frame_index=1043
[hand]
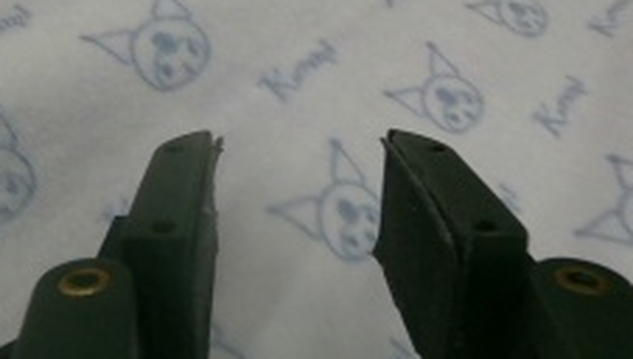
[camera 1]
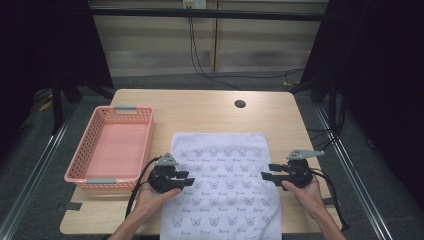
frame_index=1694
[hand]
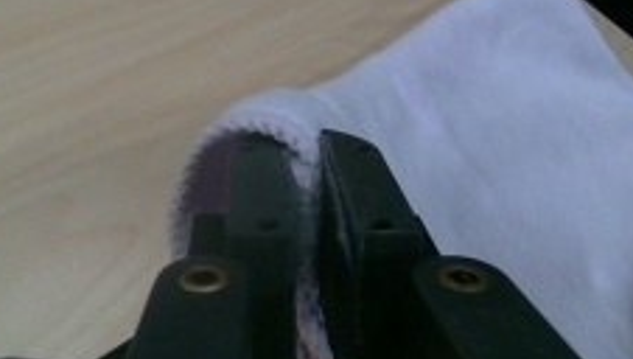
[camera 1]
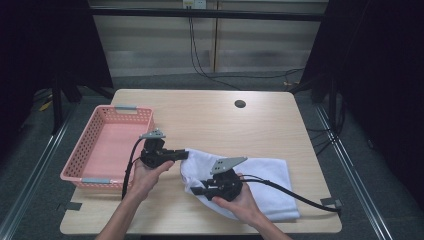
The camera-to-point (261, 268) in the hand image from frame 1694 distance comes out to 7.9cm.
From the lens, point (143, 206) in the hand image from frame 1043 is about 7.8cm away.
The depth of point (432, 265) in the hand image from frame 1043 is 7.9cm.
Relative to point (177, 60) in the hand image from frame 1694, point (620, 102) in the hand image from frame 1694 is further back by 10.6cm.
